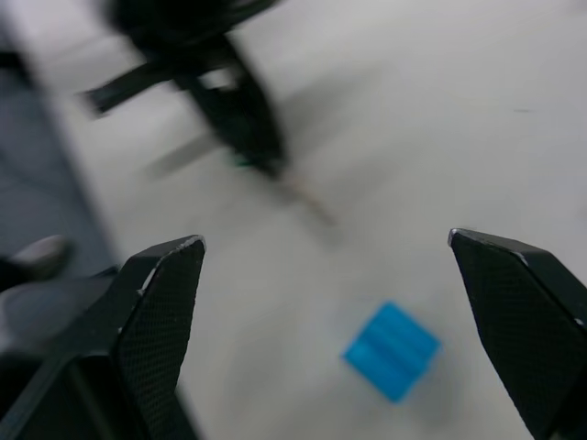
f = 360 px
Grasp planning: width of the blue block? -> 1.1 inches
